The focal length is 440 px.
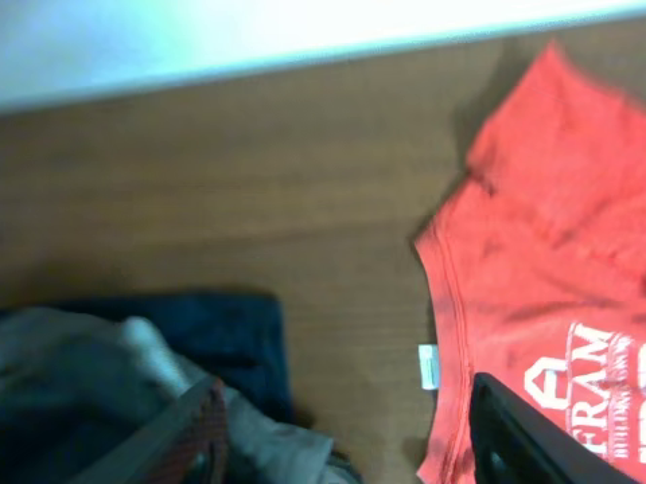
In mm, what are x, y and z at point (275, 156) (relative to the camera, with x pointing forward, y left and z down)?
(375, 40, -73)

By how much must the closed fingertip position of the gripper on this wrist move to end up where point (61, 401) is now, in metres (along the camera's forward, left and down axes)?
(0.180, 0.164, 0.063)

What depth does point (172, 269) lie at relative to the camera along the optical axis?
380 mm

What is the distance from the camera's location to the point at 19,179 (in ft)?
1.362

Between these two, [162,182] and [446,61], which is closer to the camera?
[446,61]

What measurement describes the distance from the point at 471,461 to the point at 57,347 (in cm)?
30.7

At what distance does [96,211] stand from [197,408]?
1.210 feet

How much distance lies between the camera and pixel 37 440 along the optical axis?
0.872ft

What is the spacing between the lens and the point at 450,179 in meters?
0.347

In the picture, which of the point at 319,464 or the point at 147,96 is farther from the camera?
the point at 147,96

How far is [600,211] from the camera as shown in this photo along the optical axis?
324mm

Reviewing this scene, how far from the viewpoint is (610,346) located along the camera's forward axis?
0.311 m

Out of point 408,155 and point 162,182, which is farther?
point 162,182

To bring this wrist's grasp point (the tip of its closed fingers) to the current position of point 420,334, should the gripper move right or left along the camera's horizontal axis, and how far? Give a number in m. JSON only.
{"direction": "right", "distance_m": 0.071}

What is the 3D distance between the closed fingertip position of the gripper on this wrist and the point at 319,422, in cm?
27.2

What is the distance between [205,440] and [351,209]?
0.940 ft

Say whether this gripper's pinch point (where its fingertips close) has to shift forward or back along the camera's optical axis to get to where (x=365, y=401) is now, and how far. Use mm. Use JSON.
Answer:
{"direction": "forward", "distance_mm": 245}

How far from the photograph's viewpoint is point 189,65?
38.1 cm

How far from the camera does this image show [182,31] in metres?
0.335

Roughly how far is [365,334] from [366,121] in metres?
0.175

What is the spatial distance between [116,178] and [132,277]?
0.297 ft

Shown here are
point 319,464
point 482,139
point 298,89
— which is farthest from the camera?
point 298,89

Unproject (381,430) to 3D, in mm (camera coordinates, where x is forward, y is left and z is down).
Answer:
(335, -46, 146)

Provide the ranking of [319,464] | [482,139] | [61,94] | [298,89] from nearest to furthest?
[319,464] < [482,139] < [298,89] < [61,94]

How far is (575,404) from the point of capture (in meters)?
0.311

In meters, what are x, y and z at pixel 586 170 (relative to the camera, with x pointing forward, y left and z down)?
(0.327, -0.206, -0.056)

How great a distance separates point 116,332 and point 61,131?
21.3 cm
